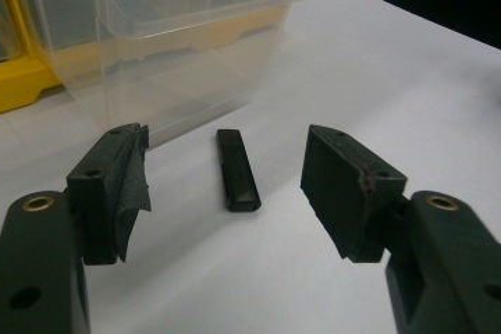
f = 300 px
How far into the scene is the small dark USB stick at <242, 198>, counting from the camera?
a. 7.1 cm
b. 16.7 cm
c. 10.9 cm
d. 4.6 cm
b
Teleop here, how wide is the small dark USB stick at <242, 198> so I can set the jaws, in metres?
0.016 m
